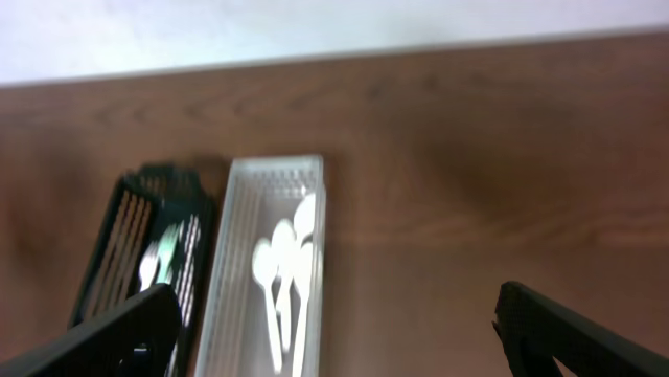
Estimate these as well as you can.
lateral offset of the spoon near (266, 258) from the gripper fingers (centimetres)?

left by 9.4 cm

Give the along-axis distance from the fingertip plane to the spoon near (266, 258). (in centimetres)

31.9 cm

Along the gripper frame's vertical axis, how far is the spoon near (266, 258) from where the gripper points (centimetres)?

down by 21.7 cm

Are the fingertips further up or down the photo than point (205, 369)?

up

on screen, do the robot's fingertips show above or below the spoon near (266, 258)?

below

